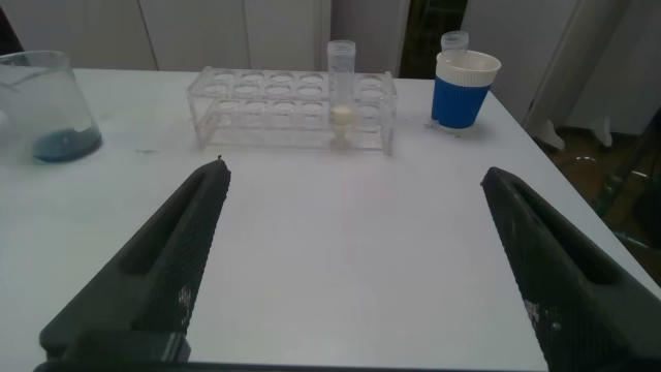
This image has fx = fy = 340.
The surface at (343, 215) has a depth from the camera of 329 millimeters.
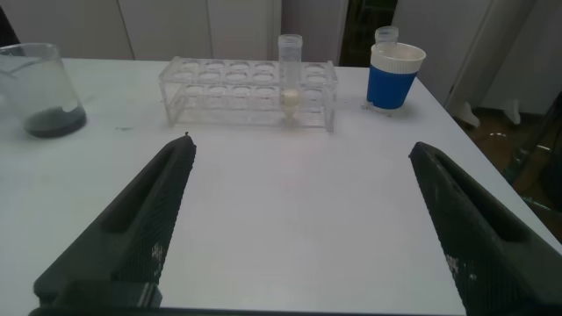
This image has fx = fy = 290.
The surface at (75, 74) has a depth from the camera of 539 millimeters.
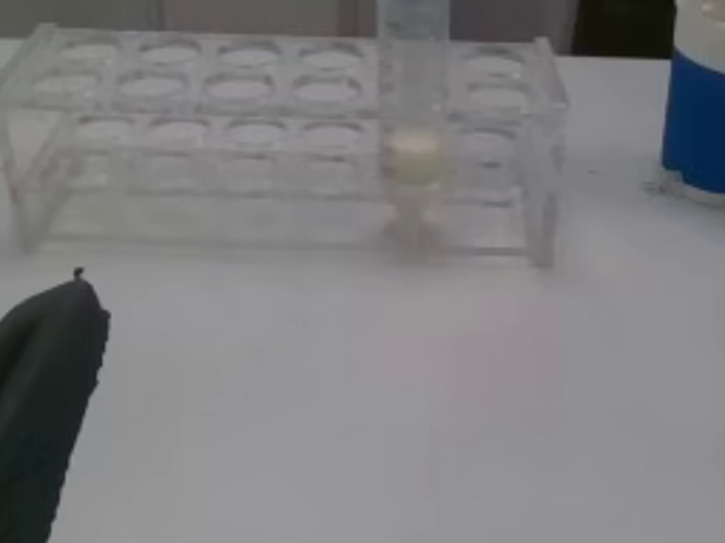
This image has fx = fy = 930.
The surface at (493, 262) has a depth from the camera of 412 millimeters.
